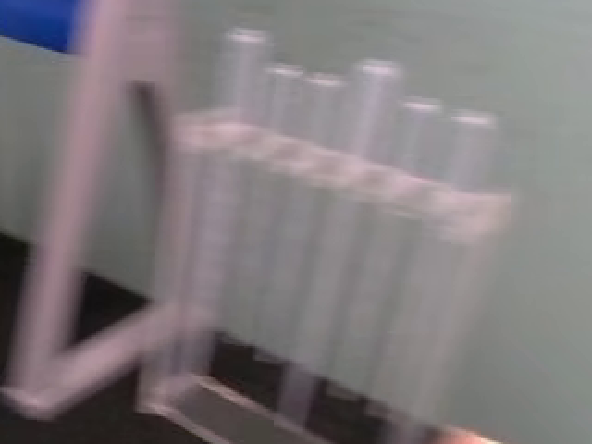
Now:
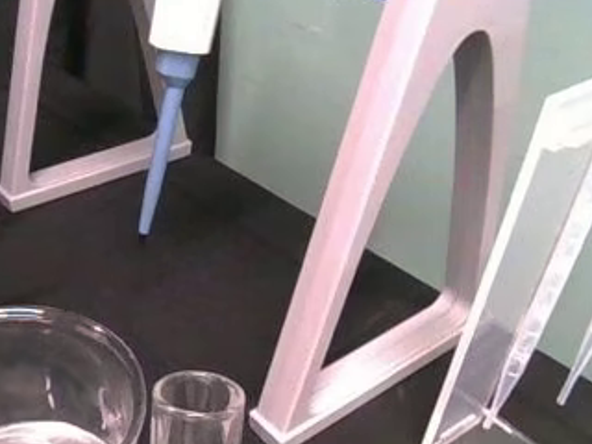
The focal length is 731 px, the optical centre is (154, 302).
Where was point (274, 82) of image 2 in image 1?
[26, 165]
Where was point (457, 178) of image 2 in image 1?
[151, 198]
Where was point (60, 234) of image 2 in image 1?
out of view
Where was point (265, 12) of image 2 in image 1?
[13, 105]
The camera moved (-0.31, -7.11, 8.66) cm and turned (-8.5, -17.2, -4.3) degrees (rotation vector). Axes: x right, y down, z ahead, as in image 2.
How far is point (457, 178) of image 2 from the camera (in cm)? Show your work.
Same point in image 1: (151, 198)
Lens distortion: small
Without the rotation = (151, 198) rotated by (8.5, 17.2, 4.3) degrees = (394, 84)
Disparity in y = 84 - 178 = -94 px
Pixels from centre = 84 - 302 = -218 px
Depth = (focal length × move down - pixels from centre × move ahead) / disparity = (731 × (-7.11) - (-218) × 8.66) / (-94) = (-5197.41 - (-1887.88)) / (-94) = -3309.53 / (-94) = 35.2 cm
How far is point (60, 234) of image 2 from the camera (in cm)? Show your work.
Same point in image 1: out of view, so can't triangulate
Depth ≈ 52.0 cm
